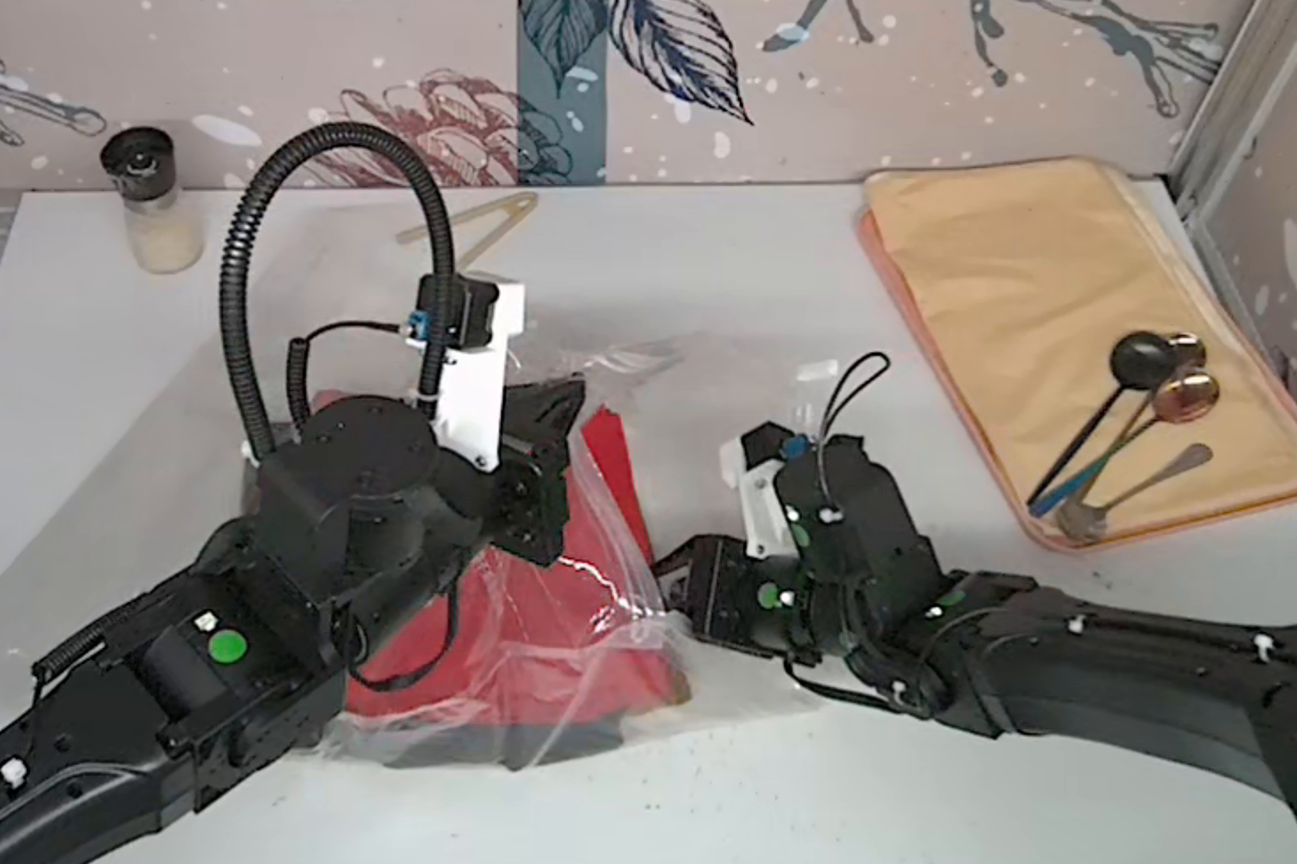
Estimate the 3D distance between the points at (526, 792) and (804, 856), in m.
0.188
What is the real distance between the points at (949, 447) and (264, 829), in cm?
60.8
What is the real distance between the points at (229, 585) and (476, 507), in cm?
12.0
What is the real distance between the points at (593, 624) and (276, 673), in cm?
26.9
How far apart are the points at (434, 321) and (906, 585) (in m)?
0.327
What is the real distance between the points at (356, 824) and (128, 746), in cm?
42.2
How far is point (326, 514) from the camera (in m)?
0.502
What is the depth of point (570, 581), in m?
0.764
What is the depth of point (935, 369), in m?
1.092
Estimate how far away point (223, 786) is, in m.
0.542
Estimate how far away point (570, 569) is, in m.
0.769
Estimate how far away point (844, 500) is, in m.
0.702
